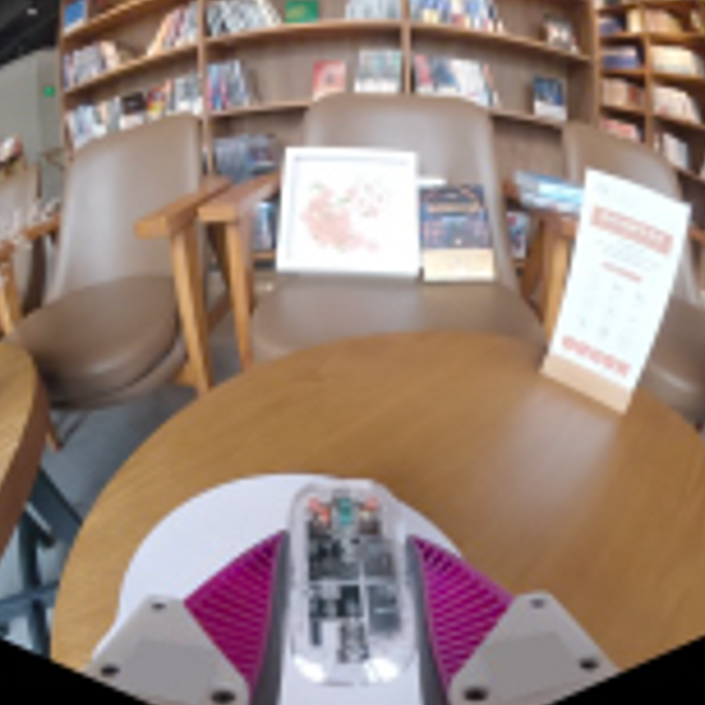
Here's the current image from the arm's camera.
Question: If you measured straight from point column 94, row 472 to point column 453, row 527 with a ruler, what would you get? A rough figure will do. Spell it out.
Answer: One thousand seventy millimetres

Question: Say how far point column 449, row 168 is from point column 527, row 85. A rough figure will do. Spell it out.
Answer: One thousand three hundred twenty-seven millimetres

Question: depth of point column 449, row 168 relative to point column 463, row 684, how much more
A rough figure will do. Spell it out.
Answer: Seven hundred ninety-five millimetres

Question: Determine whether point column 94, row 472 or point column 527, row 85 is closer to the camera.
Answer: Point column 94, row 472

